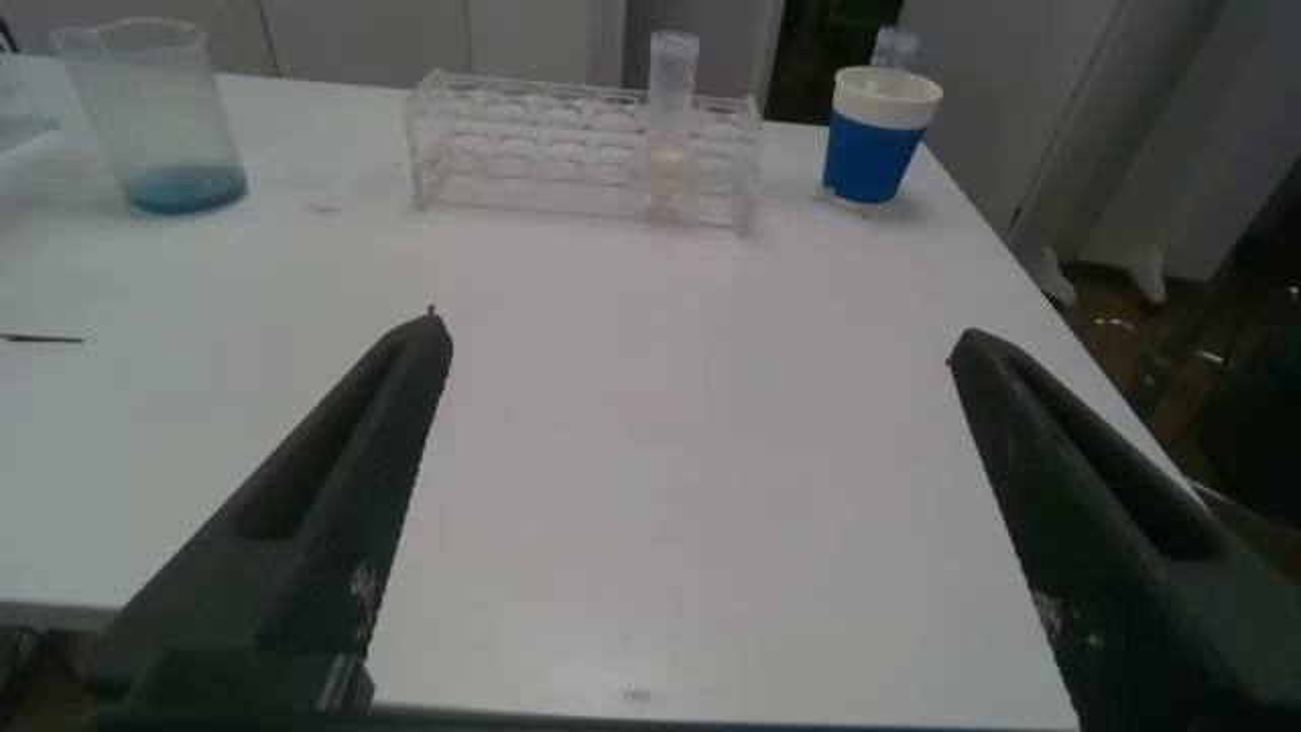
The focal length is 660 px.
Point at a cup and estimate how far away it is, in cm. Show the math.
Position in the image: (887, 100)
Edges: (873, 201), (891, 70)
Size in pixels = sqrt((891 - 873)**2 + (201 - 70)**2) = 132 px
True size ~ 9.6 cm
Distance from the camera = focal length * true size / size in pixels = 660 * 9.6 / 132 = 48.0 cm
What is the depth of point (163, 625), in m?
0.064
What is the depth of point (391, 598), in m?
0.242
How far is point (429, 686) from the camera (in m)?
0.219
